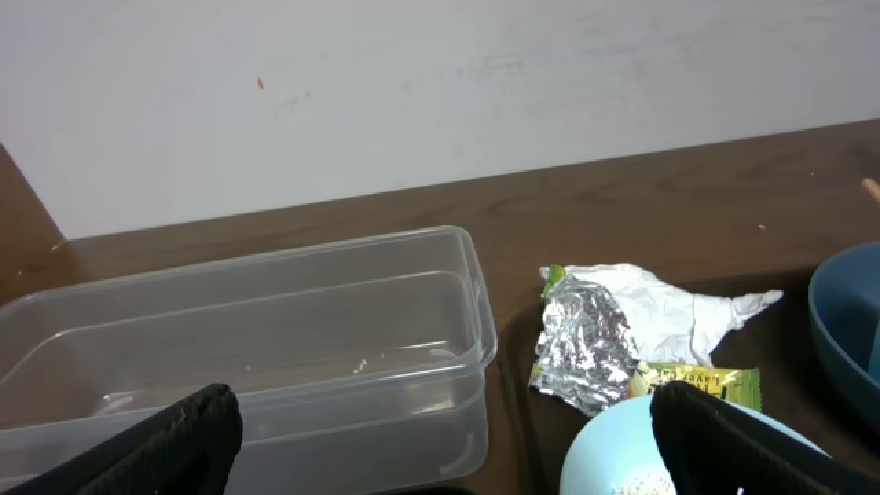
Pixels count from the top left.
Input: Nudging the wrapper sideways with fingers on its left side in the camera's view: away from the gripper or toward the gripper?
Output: Away from the gripper
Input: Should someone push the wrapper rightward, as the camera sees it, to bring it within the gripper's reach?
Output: No
